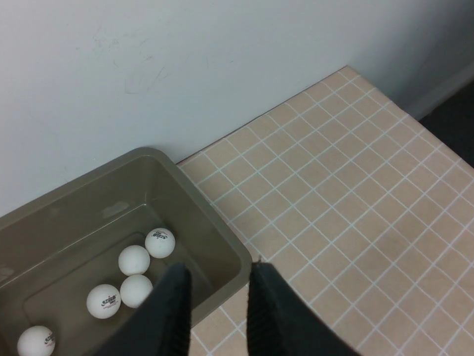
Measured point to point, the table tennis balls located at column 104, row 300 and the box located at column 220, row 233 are 15.9 cm apart.
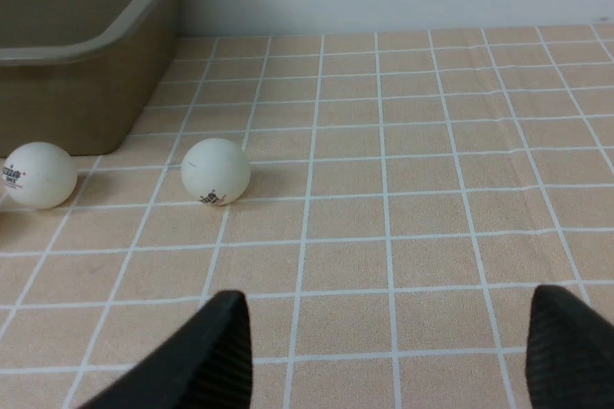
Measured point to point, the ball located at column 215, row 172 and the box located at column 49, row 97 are 11.7 cm apart.
